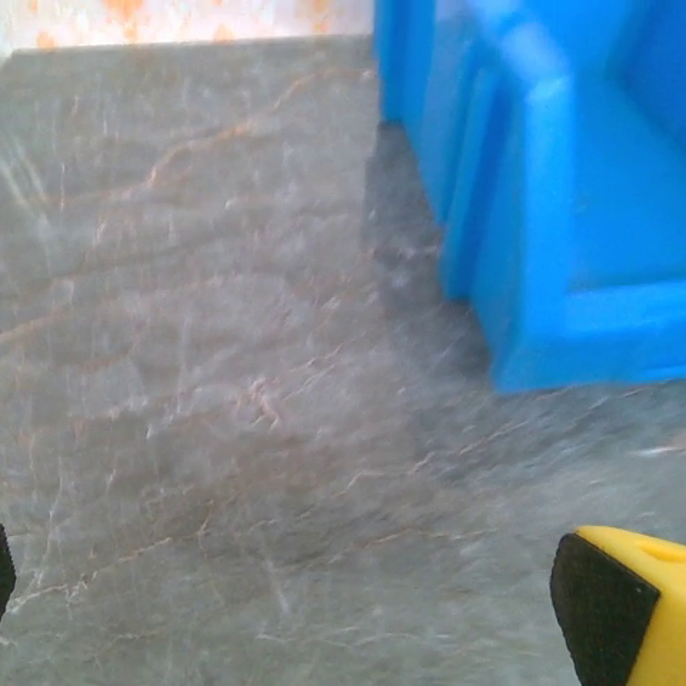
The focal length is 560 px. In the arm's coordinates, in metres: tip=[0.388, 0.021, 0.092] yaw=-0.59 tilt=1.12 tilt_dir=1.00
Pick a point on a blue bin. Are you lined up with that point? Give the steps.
Blue bin: pixel (566, 257)
Going straight down, the gripper lands at: (302, 652)
Offset right in the picture ≈ 0.076 m
Offset up in the picture ≈ 0.081 m
Picture right, in the arm's axes = (cos(yaw), sin(yaw)) = (cos(-0.59), sin(-0.59)) = (0.831, -0.556)
Picture up, in the arm's axes = (-sin(yaw), cos(yaw)) = (0.556, 0.831)
Move = offset right × picture right + offset up × picture up = 0.076 × (0.831, -0.556) + 0.081 × (0.556, 0.831) = (0.108, 0.025) m
New position = tip + move = (0.388, 0.021) + (0.108, 0.025) = (0.496, 0.046) m
Length of the move = √(0.108² + 0.025²) = 0.111 m
Lined up (within 0.02 m)? 0.111 ≥ 0.02, so no
